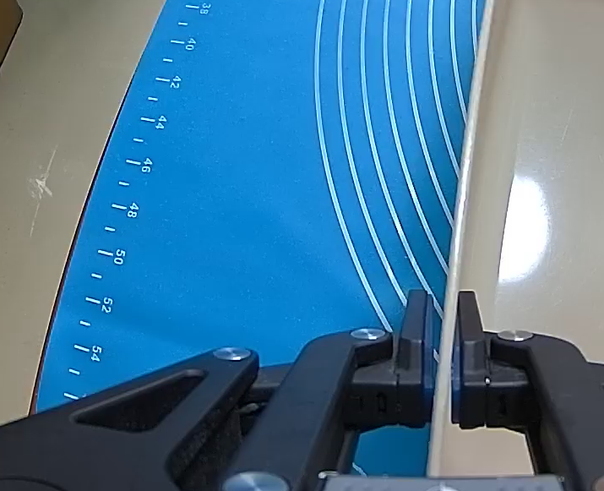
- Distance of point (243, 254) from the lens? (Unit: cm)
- 24.0 centimeters
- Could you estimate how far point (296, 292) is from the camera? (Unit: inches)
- 9.2 inches
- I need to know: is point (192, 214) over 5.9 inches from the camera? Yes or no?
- yes
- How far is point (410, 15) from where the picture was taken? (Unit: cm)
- 26.2 centimeters
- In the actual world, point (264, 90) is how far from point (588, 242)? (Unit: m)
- 0.145 meters
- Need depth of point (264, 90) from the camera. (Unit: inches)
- 10.2 inches
